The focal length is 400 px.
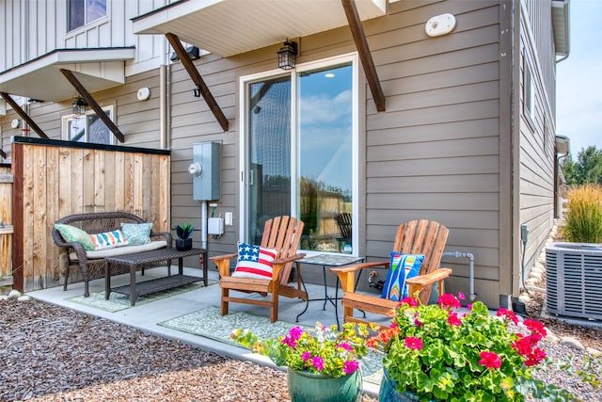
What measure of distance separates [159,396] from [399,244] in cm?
205

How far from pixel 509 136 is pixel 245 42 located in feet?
9.88

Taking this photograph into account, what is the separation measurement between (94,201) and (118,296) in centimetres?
134

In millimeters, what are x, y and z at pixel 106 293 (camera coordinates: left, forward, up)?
(1879, 3822, -892)

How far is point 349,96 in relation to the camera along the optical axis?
4.17 meters

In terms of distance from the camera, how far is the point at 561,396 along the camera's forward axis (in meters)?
1.33

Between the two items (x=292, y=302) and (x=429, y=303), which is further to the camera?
(x=292, y=302)

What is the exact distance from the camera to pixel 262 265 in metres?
3.52

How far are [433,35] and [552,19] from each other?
7.62 m

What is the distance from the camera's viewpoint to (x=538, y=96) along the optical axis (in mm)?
5910

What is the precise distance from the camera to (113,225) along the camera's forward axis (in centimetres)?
490

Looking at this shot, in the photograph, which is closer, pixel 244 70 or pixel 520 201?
pixel 520 201

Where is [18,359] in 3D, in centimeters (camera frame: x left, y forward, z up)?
(182, 254, -102)

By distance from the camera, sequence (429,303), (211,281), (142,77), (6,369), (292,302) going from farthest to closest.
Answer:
(142,77), (211,281), (292,302), (429,303), (6,369)

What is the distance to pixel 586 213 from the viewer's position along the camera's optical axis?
5.46 m

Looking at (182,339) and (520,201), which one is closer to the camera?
(182,339)

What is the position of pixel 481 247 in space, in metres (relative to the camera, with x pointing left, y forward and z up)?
(-1.55, 3.39, -0.40)

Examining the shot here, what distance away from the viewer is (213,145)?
5020 millimetres

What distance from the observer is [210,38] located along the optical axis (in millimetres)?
4438

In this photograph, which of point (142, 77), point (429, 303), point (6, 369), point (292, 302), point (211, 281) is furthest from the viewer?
point (142, 77)

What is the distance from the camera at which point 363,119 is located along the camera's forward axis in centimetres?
400

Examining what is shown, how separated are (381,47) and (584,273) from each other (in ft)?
8.75

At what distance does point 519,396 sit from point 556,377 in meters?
1.22
